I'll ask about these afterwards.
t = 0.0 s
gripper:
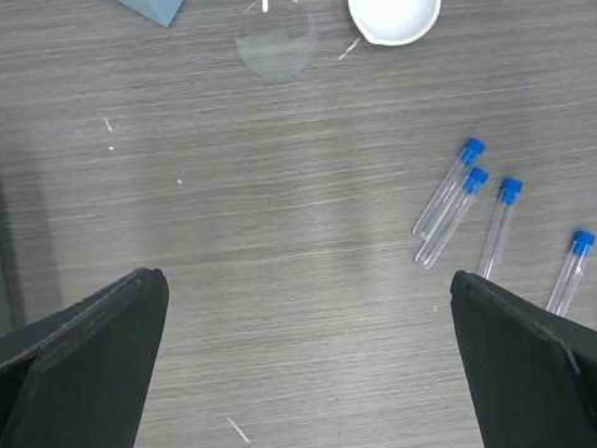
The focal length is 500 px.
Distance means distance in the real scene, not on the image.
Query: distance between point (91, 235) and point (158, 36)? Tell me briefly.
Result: They're about 154 mm apart.
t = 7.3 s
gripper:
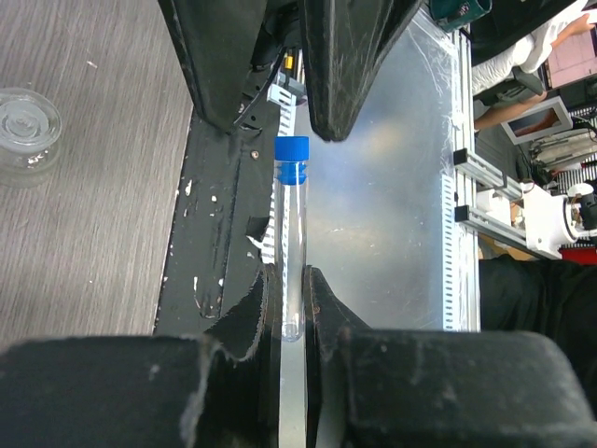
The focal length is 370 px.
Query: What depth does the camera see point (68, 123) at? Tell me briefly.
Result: The depth is 308 mm.
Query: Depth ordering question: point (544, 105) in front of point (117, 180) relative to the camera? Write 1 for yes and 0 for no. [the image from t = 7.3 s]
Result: 0
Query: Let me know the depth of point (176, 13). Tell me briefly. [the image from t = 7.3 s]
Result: Maybe 114 mm.
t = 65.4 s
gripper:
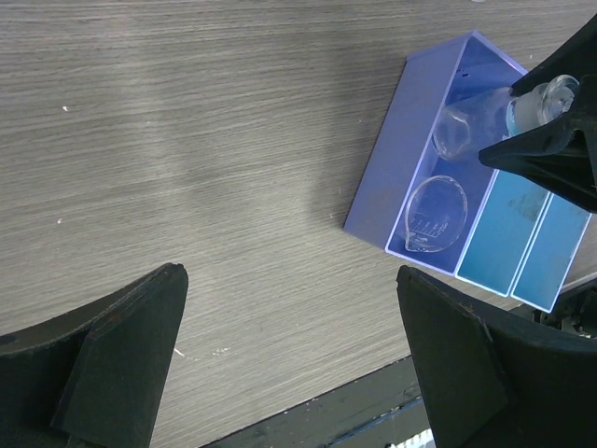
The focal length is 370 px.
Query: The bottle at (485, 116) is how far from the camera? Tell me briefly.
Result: 246 mm from the camera.
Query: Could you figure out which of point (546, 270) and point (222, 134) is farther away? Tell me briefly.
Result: Point (546, 270) is farther.
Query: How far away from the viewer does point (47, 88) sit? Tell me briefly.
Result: The depth is 224 mm.
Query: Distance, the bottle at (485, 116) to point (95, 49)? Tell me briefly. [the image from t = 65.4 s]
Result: About 259 mm apart.
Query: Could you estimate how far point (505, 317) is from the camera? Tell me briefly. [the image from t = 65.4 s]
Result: 90 mm, roughly.
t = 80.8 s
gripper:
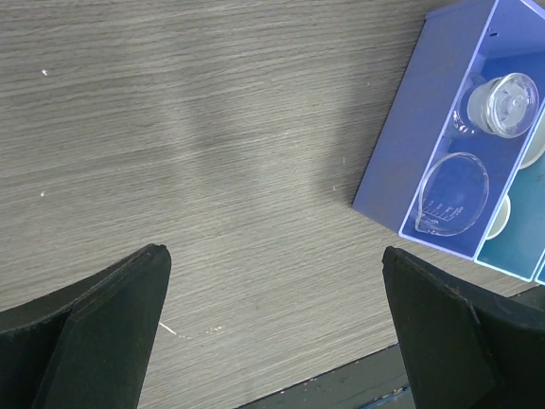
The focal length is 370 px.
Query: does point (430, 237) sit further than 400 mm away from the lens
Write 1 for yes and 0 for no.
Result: 0
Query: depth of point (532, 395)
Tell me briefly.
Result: Close to 62 mm.
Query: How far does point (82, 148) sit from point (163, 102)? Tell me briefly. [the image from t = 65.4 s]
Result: Best guess: 61 mm.
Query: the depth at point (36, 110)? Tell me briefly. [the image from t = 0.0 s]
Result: Roughly 370 mm from the viewpoint.
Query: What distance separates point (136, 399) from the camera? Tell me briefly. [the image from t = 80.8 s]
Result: 117 mm or so.
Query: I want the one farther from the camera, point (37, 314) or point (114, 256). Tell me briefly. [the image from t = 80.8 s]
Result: Point (114, 256) is further away.
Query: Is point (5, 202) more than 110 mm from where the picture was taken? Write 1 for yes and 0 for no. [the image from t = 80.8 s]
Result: 1
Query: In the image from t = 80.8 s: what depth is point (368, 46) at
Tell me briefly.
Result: The depth is 278 mm.
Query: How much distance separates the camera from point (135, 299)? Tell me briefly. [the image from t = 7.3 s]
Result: Looks like 321 mm.
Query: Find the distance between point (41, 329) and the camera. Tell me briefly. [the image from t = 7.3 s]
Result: Depth: 276 mm.
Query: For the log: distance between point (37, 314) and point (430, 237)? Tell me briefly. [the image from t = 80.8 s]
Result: Around 243 mm, point to point.
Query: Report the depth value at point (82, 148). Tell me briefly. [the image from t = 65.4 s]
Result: Somewhere near 238 mm.
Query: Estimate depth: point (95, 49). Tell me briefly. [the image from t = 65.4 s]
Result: 230 mm, roughly.
